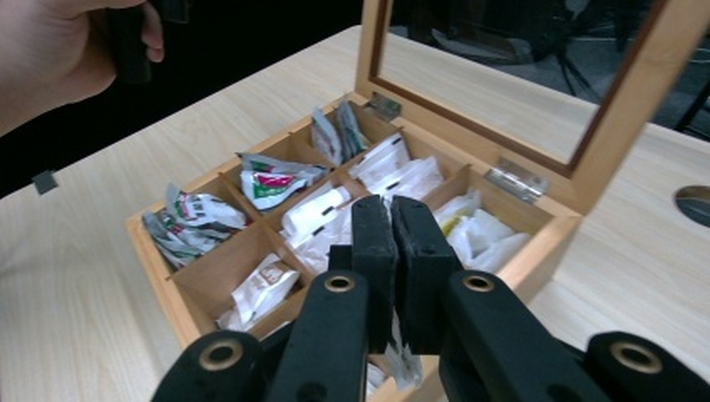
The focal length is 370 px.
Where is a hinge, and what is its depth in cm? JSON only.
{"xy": [509, 175], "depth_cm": 25.2}
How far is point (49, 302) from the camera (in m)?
0.328
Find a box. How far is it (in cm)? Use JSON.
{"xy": [541, 185], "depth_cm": 23.9}
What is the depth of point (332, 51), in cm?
58.6
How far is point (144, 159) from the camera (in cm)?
45.4
